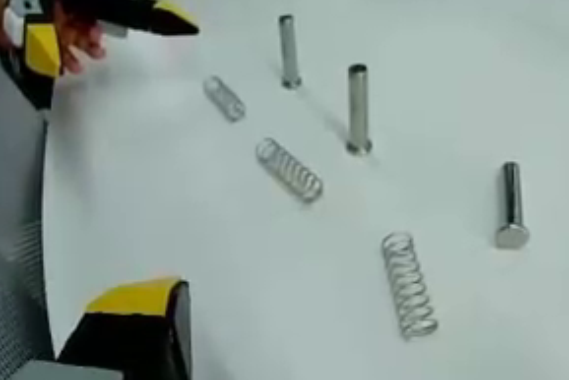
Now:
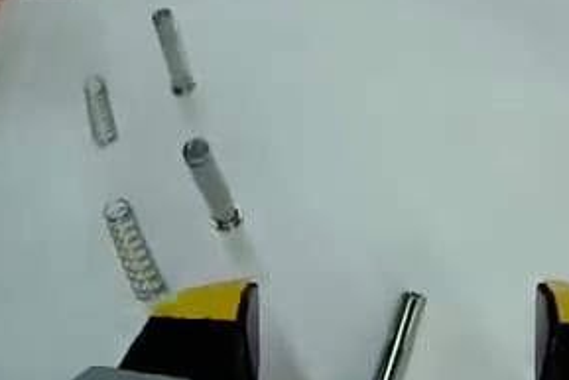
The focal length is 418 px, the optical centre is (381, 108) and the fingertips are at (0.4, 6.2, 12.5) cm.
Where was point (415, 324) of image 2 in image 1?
[518, 184]
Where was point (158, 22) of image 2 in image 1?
[283, 24]
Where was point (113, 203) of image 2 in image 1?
[262, 143]
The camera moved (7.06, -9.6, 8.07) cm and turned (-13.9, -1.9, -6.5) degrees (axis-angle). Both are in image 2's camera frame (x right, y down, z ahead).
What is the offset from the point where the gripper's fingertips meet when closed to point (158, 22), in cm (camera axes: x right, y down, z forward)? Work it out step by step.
In image 1: (283, 24)
Lens distortion: too large to triangulate
Depth: about 20.1 cm
Right of the camera: about -12.1 cm
Down from the camera: about -4.7 cm
From the fingertips = (right, down, depth) - fingertips = (-12.1, -4.7, 20.1) - (0.4, 6.2, 12.5) = (-12.5, -10.9, 7.6) cm
Would the fingertips close on that exact spot? no
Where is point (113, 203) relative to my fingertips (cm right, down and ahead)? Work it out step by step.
In image 1: (262, 143)
Lens distortion: too large to triangulate
Depth: about 18.5 cm
Right of the camera: about -14.3 cm
Down from the camera: about 5.1 cm
From the fingertips = (right, down, depth) - fingertips = (-14.3, 5.1, 18.5) - (0.4, 6.2, 12.5) = (-14.7, -1.1, 6.0) cm
Would the fingertips close on that exact spot? no
